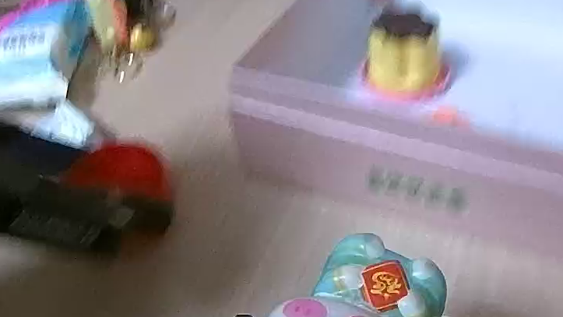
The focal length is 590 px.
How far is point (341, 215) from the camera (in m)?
0.255
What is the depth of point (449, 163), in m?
0.224
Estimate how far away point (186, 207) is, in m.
0.264
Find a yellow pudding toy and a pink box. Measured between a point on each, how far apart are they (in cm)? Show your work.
Yellow pudding toy: pixel (403, 47), depth ≈ 30.6 cm
Pink box: pixel (434, 164), depth ≈ 22.7 cm
Gap in the image plane ≈ 7.0 cm
Depth gap = 30.6 - 22.7 = 7.9 cm
Straight-line distance = √(gap in the image plane² + depth gap²) = √(7.0² + 7.9²) = 10.6 cm
